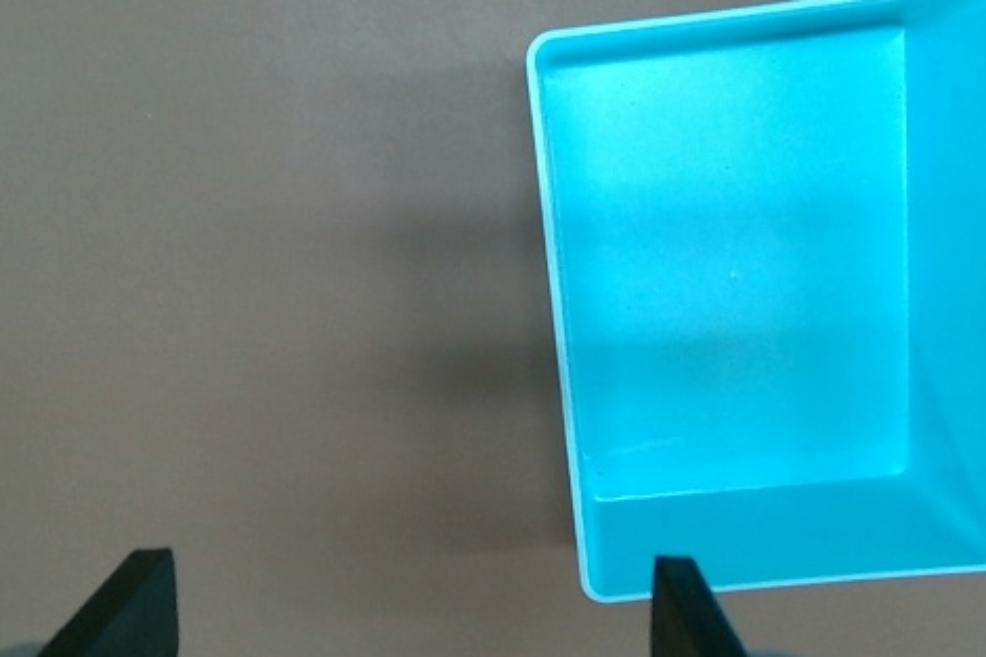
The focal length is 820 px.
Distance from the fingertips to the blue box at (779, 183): forty-one centimetres.
